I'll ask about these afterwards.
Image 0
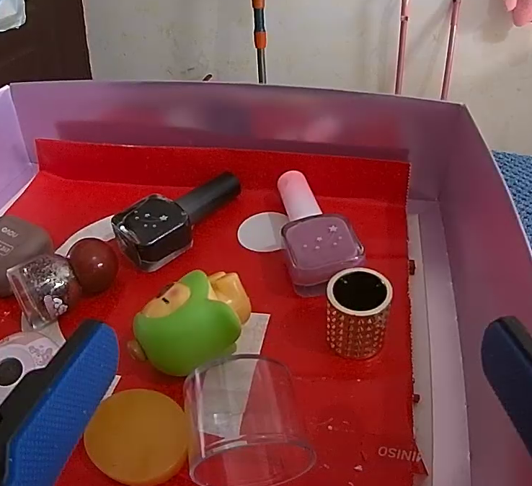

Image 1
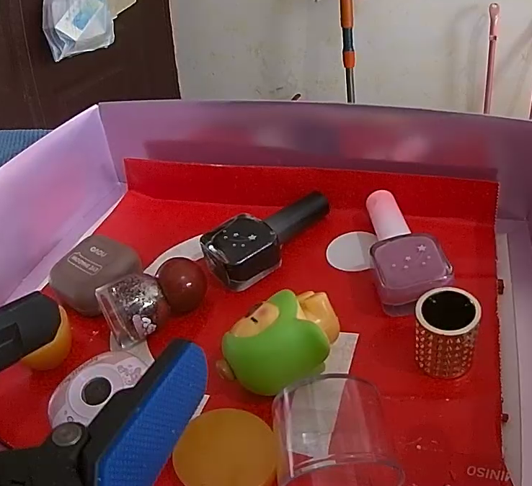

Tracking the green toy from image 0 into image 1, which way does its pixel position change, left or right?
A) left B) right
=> B
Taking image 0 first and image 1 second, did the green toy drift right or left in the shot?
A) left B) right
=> B
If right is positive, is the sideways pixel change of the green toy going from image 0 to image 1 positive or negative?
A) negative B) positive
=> B
